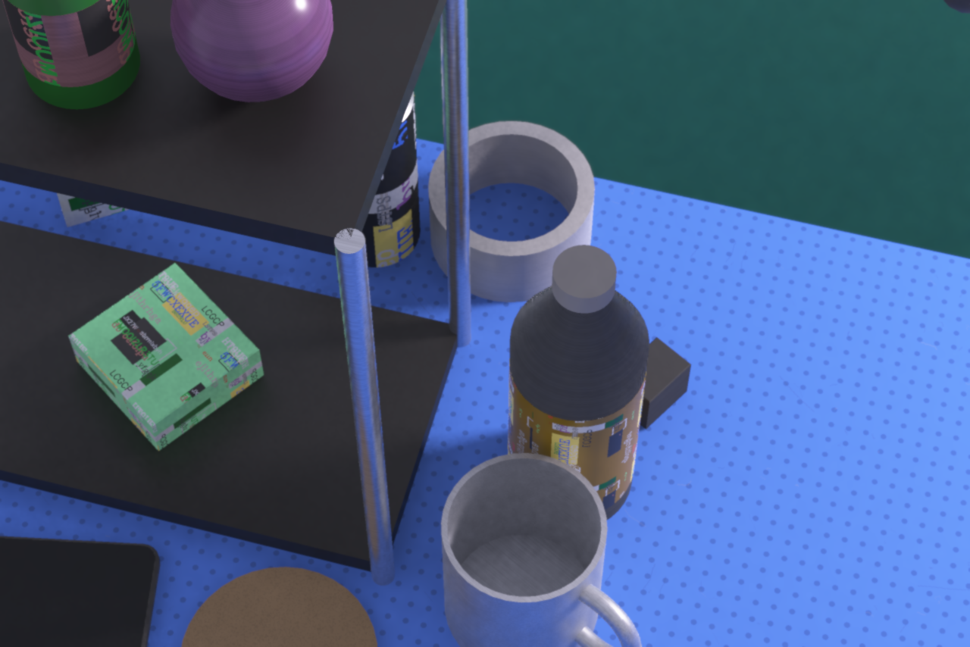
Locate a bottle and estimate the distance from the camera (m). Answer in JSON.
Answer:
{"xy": [580, 374], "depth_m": 0.980}

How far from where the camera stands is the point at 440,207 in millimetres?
1161

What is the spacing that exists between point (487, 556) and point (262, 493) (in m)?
0.126

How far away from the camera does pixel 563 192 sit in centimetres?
121.0

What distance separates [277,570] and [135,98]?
32.2 cm

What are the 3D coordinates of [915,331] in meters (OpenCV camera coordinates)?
(0.247, 0.005, 1.174)

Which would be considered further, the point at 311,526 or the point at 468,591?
the point at 311,526

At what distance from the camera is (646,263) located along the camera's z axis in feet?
3.933

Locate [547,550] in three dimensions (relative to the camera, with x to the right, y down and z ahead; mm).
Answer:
(34, 122, 1095)

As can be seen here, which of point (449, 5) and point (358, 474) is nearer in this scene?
point (449, 5)

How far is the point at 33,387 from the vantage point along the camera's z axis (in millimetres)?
1139

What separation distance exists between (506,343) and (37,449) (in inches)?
10.57

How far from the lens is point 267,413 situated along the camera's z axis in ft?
3.706

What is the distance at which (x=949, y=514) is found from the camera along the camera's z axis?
1111mm

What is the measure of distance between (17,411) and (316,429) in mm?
167

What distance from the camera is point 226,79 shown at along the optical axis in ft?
2.707

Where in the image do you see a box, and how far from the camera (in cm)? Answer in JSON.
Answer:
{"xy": [167, 356], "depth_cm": 111.6}

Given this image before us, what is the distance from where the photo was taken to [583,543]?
3.508 ft
